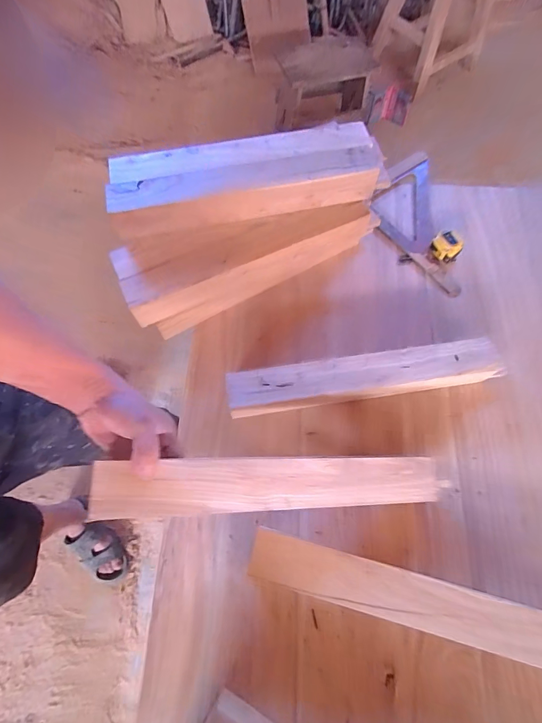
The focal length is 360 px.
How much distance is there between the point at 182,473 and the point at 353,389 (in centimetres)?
29.0

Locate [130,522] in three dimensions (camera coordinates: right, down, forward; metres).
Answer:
(-0.422, 0.481, 1.087)

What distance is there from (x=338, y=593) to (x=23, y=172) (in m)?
2.177

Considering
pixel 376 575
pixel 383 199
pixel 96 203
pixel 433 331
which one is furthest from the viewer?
pixel 96 203

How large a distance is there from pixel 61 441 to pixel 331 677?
0.487 m

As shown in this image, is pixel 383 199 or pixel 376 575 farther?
pixel 383 199

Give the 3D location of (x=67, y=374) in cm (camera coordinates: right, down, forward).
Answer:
(-20.7, 1.3, 36.9)

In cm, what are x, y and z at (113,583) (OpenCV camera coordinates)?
(-44.5, 62.8, 102.6)

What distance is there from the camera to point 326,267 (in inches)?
28.40

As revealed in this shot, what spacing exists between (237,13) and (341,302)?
2301 millimetres

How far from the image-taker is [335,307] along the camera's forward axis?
697 millimetres

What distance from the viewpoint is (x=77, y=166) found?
176.7cm

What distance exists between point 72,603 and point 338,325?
1059 millimetres

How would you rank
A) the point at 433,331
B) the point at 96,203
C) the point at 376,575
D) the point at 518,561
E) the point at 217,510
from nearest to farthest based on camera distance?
the point at 217,510 < the point at 376,575 < the point at 518,561 < the point at 433,331 < the point at 96,203

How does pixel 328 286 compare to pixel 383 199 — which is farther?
pixel 383 199

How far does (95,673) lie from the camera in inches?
37.16

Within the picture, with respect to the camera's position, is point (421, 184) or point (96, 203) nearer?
point (421, 184)

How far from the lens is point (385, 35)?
75.30 inches

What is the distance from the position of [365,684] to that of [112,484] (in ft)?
1.371

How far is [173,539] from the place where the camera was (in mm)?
541

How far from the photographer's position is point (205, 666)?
0.474 metres

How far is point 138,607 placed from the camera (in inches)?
38.69

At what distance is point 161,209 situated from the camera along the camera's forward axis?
5.064ft
